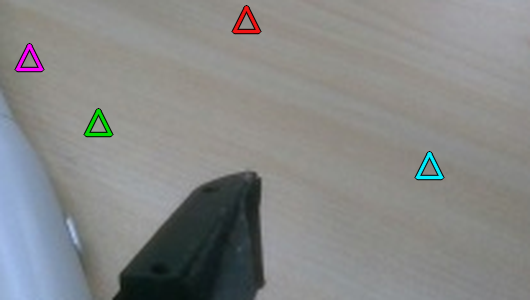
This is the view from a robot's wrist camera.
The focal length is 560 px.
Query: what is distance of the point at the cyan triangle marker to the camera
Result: approx. 168 mm
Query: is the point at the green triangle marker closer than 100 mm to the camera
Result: no
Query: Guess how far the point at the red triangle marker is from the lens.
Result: approx. 216 mm
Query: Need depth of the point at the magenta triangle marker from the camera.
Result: approx. 217 mm
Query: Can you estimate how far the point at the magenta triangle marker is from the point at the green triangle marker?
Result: approx. 43 mm
